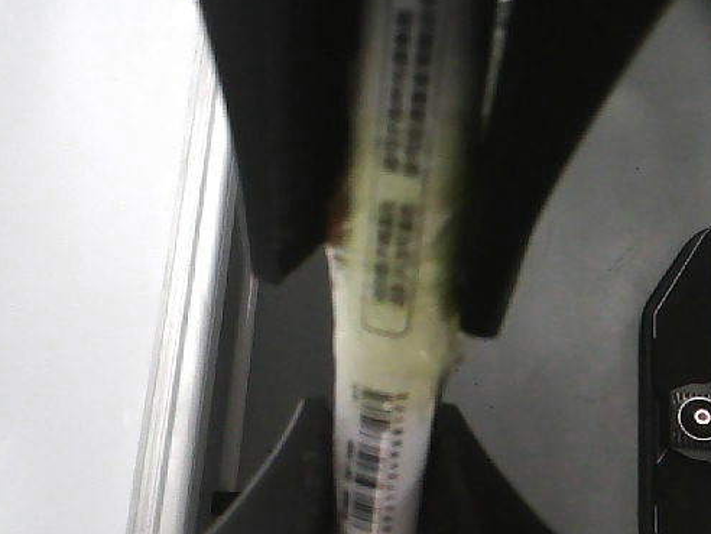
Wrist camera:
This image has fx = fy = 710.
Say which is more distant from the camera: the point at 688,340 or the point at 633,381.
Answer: The point at 633,381
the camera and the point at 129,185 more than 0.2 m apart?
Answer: Yep
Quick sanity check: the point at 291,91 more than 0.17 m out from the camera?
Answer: Nope
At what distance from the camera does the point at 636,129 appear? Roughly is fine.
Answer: 1.10 m
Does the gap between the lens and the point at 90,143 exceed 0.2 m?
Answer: Yep
